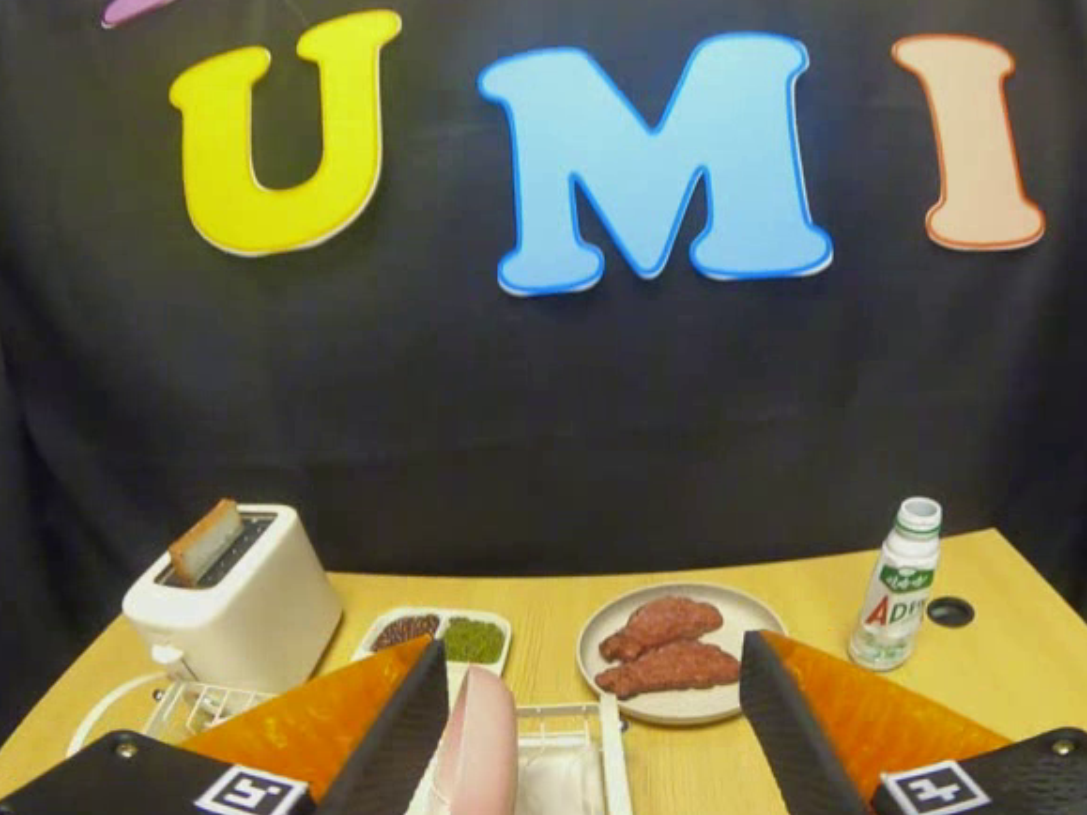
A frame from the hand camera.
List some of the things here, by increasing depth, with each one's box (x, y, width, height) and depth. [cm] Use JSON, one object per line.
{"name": "white wire rack", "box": [143, 680, 125, 66], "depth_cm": 40.0}
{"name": "white bottle", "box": [849, 498, 92, 172], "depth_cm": 43.8}
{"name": "white toaster", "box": [124, 501, 220, 192], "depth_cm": 44.9}
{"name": "bread slice", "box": [169, 498, 75, 88], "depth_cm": 49.0}
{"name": "brown meat piece", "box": [595, 640, 145, 59], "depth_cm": 50.6}
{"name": "blue letter M", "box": [479, 34, 353, 261], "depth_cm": 55.9}
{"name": "brown meat piece", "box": [599, 595, 124, 68], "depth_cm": 56.5}
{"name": "pink letter I", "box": [892, 34, 154, 218], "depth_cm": 56.7}
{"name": "white plate", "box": [578, 580, 209, 145], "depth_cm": 58.0}
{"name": "yellow letter U", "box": [169, 9, 233, 246], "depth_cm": 58.0}

